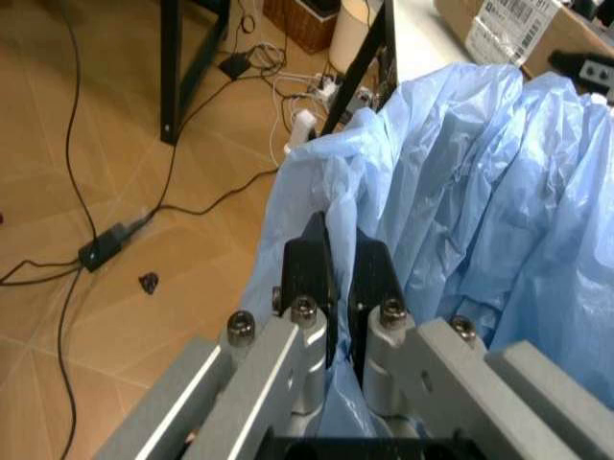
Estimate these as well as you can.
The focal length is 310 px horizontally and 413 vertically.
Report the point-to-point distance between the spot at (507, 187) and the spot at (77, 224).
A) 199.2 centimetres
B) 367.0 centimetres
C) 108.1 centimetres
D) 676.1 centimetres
C
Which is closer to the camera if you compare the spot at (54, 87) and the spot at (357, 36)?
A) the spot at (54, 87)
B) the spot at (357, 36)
A
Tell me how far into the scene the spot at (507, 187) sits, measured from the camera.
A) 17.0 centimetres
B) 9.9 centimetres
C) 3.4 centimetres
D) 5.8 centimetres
A
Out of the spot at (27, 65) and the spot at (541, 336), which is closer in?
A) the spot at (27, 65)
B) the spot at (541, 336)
B
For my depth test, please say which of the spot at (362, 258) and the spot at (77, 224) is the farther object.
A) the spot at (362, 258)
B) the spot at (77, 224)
B
